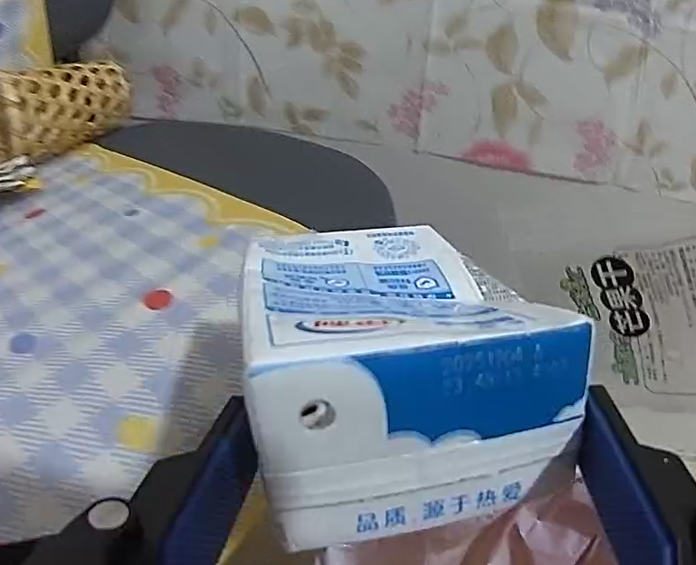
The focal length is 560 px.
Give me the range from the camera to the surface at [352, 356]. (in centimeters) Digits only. 8.6
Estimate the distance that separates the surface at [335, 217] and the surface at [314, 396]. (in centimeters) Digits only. 26.1
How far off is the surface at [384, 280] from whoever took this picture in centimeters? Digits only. 13.8
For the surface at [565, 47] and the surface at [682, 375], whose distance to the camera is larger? surface at [565, 47]
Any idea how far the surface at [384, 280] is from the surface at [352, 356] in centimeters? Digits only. 5.4
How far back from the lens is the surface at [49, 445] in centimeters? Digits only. 19.3
